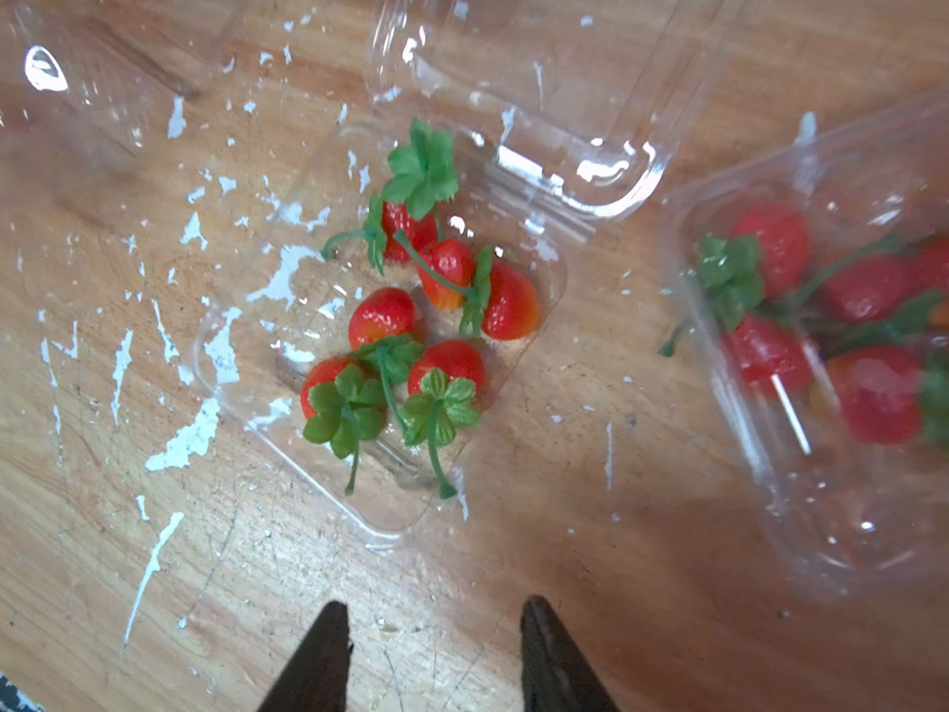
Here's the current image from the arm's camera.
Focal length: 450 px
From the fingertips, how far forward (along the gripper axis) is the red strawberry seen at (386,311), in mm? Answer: 88 mm forward.
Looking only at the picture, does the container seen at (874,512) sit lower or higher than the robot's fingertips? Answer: The container seen at (874,512) is higher in the picture.
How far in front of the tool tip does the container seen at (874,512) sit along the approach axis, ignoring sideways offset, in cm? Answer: It's 4.3 cm.
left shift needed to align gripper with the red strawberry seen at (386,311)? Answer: yes
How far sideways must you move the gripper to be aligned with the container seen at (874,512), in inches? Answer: Roughly 5.2 in to the right.
